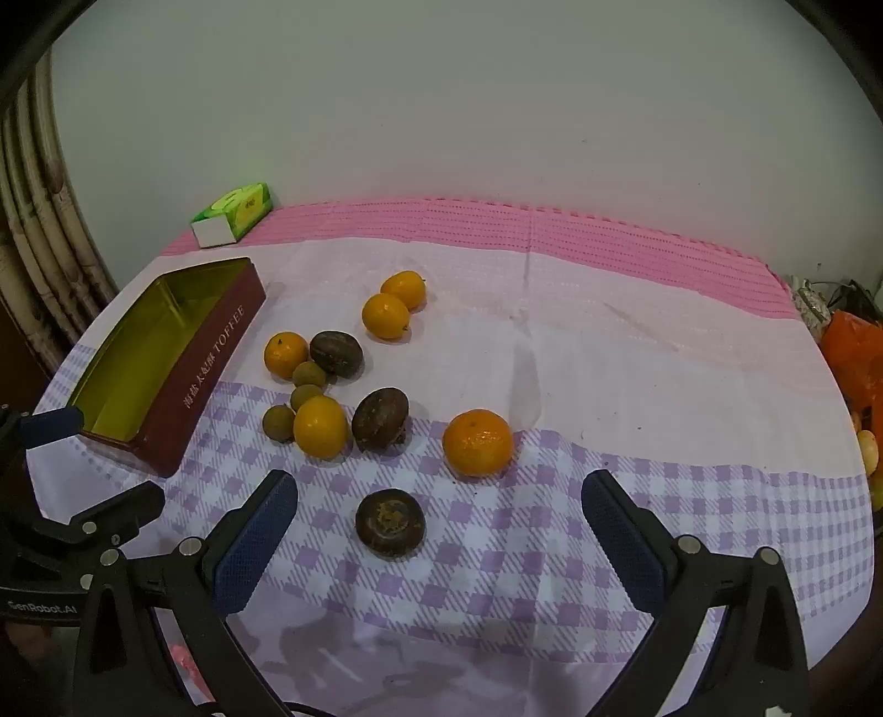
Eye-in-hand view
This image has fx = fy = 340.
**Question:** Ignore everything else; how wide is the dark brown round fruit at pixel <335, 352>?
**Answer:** 4.2 cm.

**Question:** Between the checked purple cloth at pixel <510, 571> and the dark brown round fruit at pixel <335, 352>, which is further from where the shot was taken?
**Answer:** The dark brown round fruit.

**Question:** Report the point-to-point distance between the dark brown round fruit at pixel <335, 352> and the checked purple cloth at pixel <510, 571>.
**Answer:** 18.3 cm.

